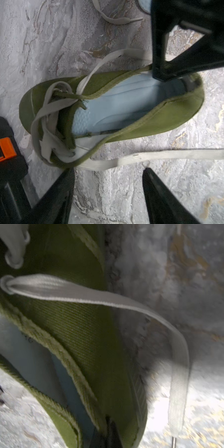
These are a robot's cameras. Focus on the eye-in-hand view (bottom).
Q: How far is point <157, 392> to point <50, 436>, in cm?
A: 15 cm.
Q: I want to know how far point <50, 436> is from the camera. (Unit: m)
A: 0.20 m.
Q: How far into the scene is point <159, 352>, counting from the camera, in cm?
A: 13 cm.
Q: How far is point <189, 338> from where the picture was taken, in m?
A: 0.12 m.
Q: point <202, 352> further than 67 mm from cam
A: Yep.
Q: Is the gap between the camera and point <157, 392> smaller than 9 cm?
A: Nope.
